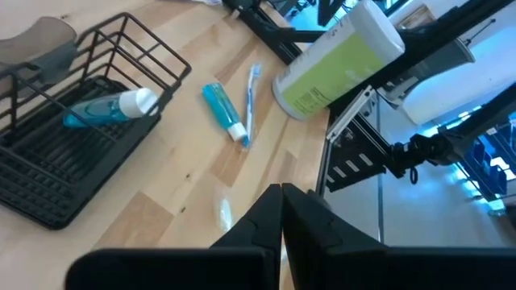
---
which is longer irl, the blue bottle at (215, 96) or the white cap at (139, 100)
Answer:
the blue bottle
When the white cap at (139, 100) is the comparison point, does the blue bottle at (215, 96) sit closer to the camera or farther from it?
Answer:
farther
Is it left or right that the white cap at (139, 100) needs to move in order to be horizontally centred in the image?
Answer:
right
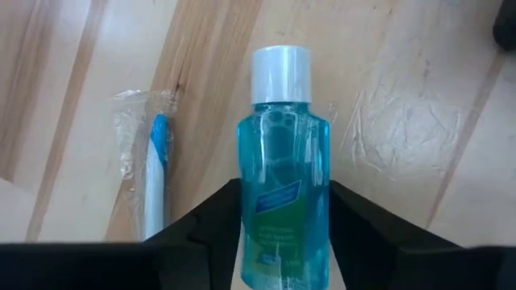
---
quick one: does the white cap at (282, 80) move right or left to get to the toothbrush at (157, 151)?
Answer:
left
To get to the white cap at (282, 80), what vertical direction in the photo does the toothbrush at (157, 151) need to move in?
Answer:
up
